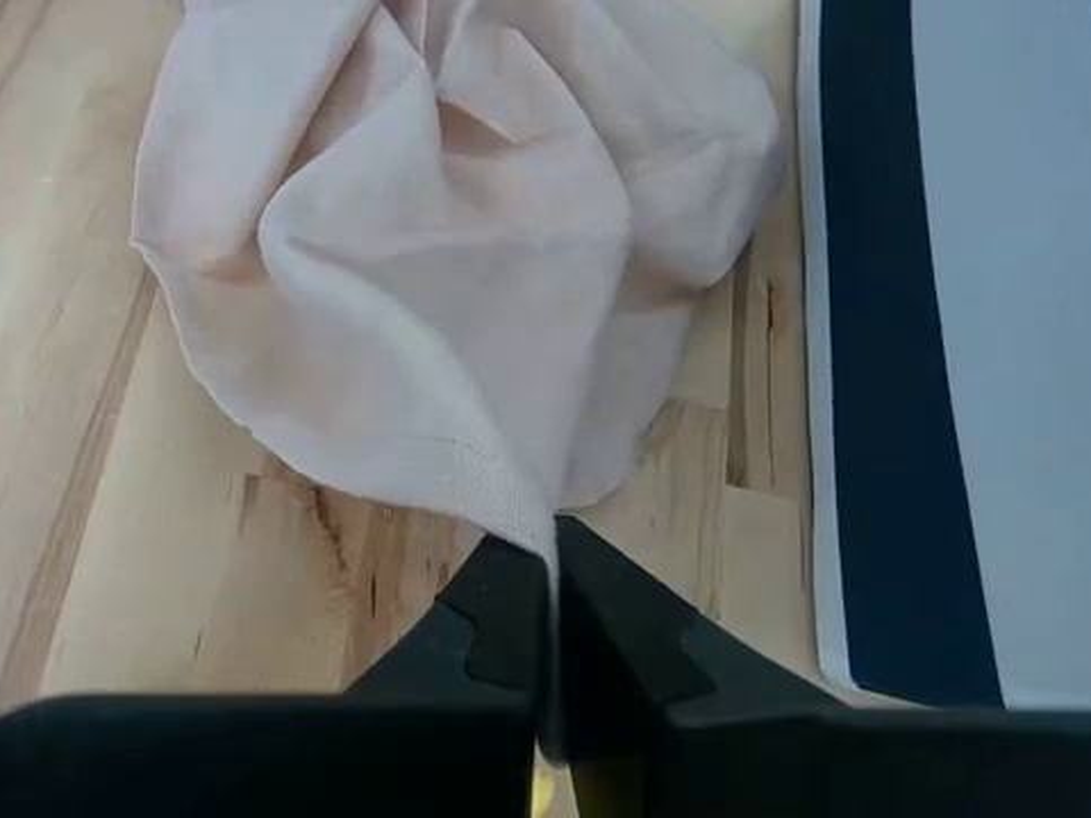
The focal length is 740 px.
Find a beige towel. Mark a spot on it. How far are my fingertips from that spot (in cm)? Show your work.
Where the fingertips would meet: at (542, 536), depth ≈ 10.9 cm
Beige towel: at (478, 173), depth ≈ 26.5 cm
Forward = object depth - fingertip depth = 26.5 - 10.9 = 15.6 cm
Right of the fingertips ≈ -0.8 cm
Down from the fingertips ≈ -10.4 cm
Total distance = sqrt(forward^2 + right^2 + down^2) = sqrt(15.6^2 + (-0.8)^2 + (-10.4)^2) = 18.8 cm
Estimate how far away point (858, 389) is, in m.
0.265
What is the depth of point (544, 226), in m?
0.253
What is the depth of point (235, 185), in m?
0.233
